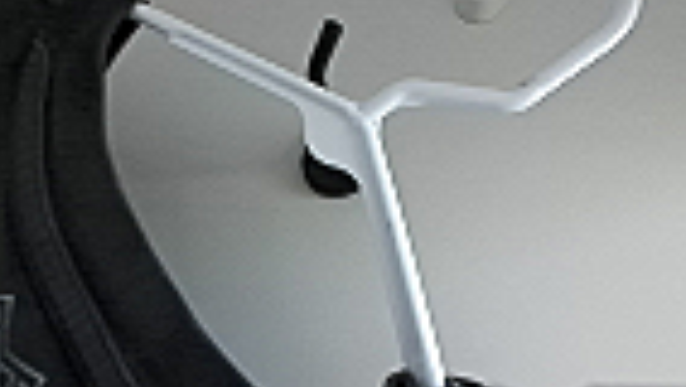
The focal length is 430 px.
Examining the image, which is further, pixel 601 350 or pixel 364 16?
pixel 364 16

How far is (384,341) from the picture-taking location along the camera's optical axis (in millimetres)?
205

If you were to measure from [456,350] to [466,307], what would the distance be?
2.1 centimetres

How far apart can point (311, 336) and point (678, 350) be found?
16.8 centimetres

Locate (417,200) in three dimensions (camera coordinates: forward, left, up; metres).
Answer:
(0.228, -0.039, -0.004)

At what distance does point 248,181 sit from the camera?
9.34 inches

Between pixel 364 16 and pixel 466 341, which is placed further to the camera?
pixel 364 16

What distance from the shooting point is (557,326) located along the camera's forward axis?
0.662 feet

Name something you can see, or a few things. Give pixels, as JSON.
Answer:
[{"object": "hanger", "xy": [388, 195]}]

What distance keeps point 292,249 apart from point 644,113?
0.670ft

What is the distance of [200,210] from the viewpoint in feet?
0.766

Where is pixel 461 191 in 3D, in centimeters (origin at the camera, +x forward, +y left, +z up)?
(22.9, -6.2, 0.1)

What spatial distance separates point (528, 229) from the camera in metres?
0.219

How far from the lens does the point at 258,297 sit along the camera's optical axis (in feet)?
0.708

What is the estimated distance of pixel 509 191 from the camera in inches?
8.93

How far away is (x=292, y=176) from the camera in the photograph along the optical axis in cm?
23.6

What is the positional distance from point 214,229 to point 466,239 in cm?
13.0
